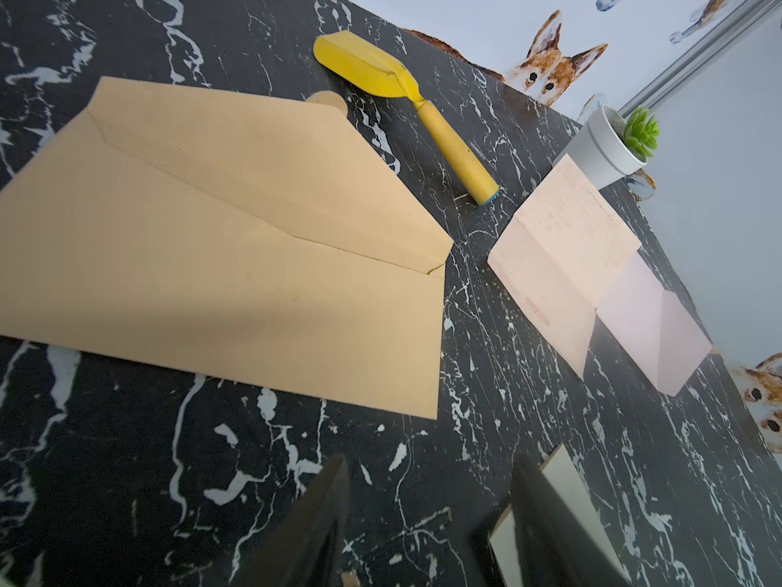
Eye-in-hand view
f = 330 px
Which of the gripper's sides, left or right, faces the brown envelope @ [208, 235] from the wrist camera's view?
Left.

In a mirrored copy of this image, which would be further left, the brown envelope or the yellow shovel?
The yellow shovel.

Moving the paper @ [560, 473] the greatest distance sideways to touch a side border, which border, left or right, would it touch?
Left.

